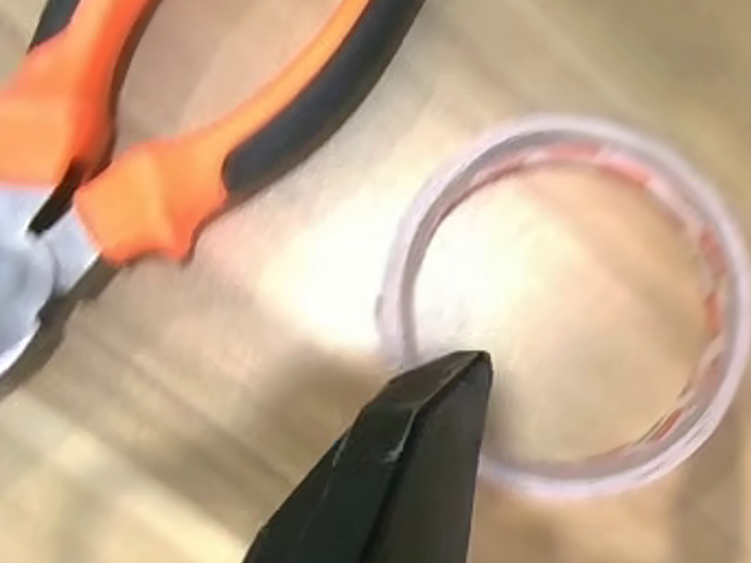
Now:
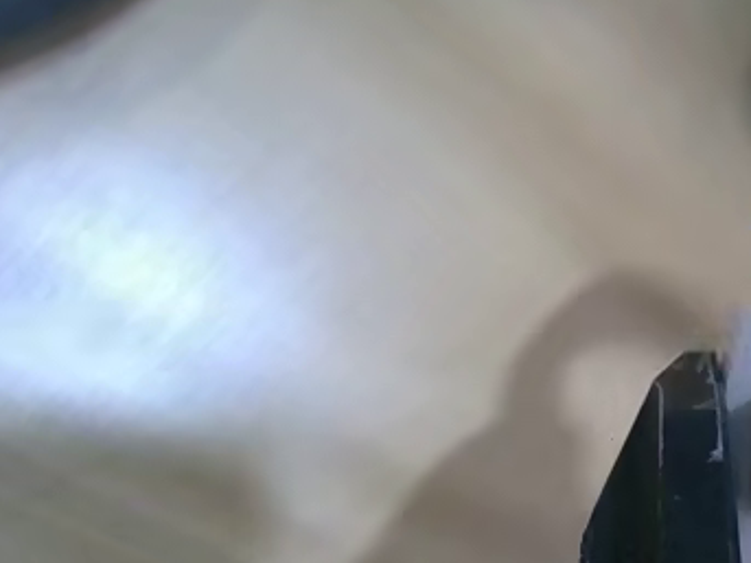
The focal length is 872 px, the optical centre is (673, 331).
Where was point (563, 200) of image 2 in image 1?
[642, 281]
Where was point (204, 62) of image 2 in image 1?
[376, 170]
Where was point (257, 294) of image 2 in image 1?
[391, 341]
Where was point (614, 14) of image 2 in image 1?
[711, 123]
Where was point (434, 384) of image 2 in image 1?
[514, 420]
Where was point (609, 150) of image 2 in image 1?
[690, 239]
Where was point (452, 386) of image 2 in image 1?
[527, 423]
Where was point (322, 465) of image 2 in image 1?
hidden
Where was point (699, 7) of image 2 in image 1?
out of view
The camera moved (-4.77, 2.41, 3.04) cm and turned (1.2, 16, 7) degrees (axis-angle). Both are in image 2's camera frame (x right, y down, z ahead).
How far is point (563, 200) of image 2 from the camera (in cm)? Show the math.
In image 1: (642, 281)
Lens distortion: small
Corrected for the turn = (642, 281) rotated by (-1.2, -16, -7) degrees = (385, 317)
Disparity in x = 385 - 563 = -178 px
Pixels from centre = 385 - 673 = -288 px
Depth = (focal length · move right - pixels from centre · move ahead) / disparity = (872 · (-4.77) - (-288) · 3.04) / (-178) = (-4159.44 - (-875.52)) / (-178) = -3283.92 / (-178) = 18.4 cm
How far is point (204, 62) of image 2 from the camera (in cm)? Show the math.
In image 1: (376, 170)
Lens distortion: small
Corrected for the turn = (376, 170) rotated by (-1.2, -16, -7) degrees = (49, 225)
Disparity in y = 225 - 62 = 163 px
Pixels from centre = 225 - 331 = -106 px
Depth = (focal length · move down - pixels from centre · move ahead) / disparity = (872 · 2.41 - (-106) · 3.04) / 163 = (2101.52 - (-322.24)) / 163 = 2423.76 / 163 = 14.9 cm
